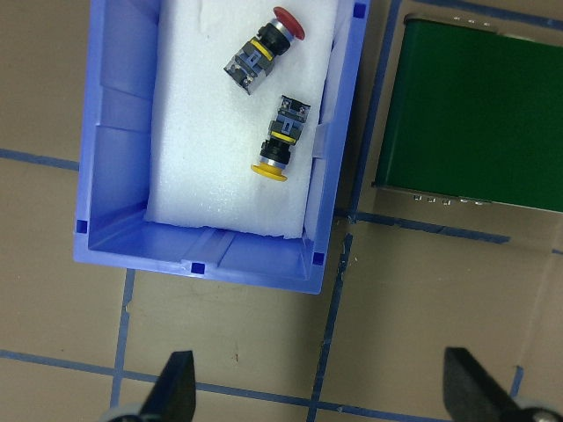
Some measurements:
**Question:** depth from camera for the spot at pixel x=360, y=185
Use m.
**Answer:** 0.459 m

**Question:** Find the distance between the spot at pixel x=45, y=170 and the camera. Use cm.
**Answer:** 45.4 cm

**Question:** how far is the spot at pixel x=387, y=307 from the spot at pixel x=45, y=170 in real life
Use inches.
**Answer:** 16.6 in

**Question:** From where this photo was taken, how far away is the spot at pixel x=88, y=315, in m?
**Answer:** 0.481 m

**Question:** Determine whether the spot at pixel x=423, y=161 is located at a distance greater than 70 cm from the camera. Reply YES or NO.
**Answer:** NO

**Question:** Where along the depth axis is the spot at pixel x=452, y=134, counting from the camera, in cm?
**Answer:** 38.2 cm

